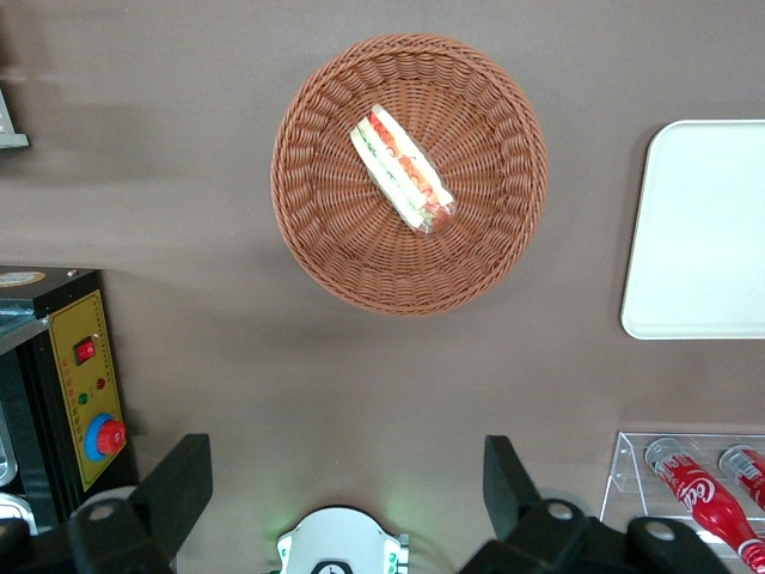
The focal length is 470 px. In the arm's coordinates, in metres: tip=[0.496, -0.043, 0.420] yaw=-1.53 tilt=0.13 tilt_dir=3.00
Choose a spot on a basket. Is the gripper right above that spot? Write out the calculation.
Basket: pixel (322, 250)
Going straight down, the gripper lands at: (381, 237)
Gap right in the picture ≈ -0.069 m
Gap up in the picture ≈ -0.011 m
Picture right, in the arm's axes = (cos(yaw), sin(yaw)) = (cos(-1.53), sin(-1.53)) = (0.041, -0.999)
Picture up, in the arm's axes = (-sin(yaw), cos(yaw)) = (0.999, 0.041)
Move = gap right · picture right + gap up · picture up = -0.069 · (0.041, -0.999) + (-0.011) · (0.999, 0.041) = (-0.014, 0.068) m
Goal = tip + move = (0.496, -0.043) + (-0.014, 0.068) = (0.482, 0.025) m
Length of the move = √((-0.014)² + 0.068²) = 0.069 m
Lined up (within 0.02 m)? 0.069 ≥ 0.02, so no
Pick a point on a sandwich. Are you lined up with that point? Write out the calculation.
Sandwich: pixel (402, 166)
Going straight down, the gripper lands at: (381, 237)
Gap right in the picture ≈ 0.023 m
Gap up in the picture ≈ 0.084 m
Picture right, in the arm's axes = (cos(yaw), sin(yaw)) = (cos(-1.53), sin(-1.53)) = (0.041, -0.999)
Picture up, in the arm's axes = (-sin(yaw), cos(yaw)) = (0.999, 0.041)
Move = gap right · picture right + gap up · picture up = 0.023 · (0.041, -0.999) + 0.084 · (0.999, 0.041) = (0.085, -0.020) m
Goal = tip + move = (0.496, -0.043) + (0.085, -0.020) = (0.581, -0.063) m
Length of the move = √(0.085² + (-0.020)²) = 0.087 m
Lined up (within 0.02 m)? 0.087 ≥ 0.02, so no
